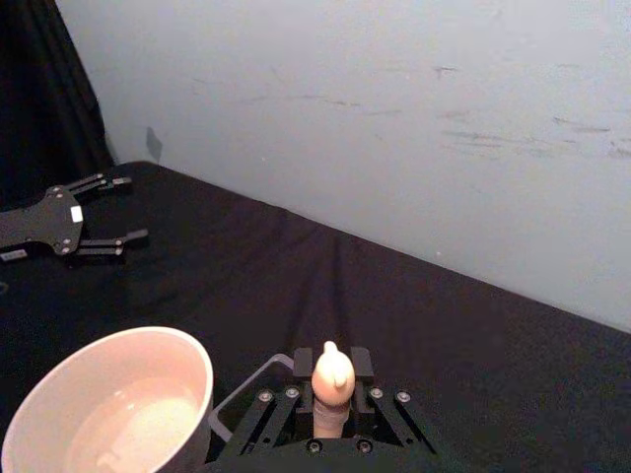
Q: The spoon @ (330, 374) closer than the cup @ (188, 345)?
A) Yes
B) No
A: A) Yes
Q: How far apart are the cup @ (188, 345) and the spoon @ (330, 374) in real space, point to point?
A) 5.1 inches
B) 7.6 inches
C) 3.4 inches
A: B) 7.6 inches
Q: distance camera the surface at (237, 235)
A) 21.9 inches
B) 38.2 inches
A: A) 21.9 inches
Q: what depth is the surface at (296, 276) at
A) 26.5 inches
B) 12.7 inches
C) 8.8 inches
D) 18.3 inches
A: D) 18.3 inches
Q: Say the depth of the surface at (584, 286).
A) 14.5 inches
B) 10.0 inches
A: A) 14.5 inches
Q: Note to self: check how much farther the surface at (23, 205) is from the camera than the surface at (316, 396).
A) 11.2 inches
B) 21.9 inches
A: B) 21.9 inches
